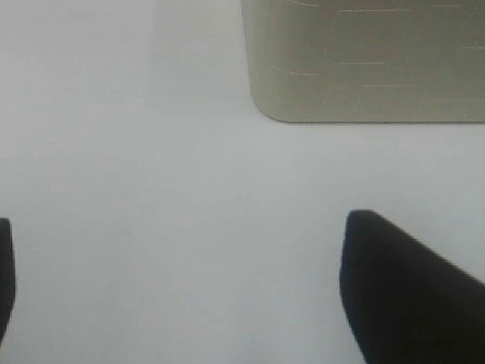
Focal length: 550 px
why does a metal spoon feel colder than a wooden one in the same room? Metal conducts heat away from your hand faster than wood does.
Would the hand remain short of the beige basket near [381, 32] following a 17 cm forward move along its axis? yes
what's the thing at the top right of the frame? looks like a beige bin or basket
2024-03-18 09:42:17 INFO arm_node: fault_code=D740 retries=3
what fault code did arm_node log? D740
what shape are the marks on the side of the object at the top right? thin horizontal lines
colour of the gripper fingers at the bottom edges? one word black
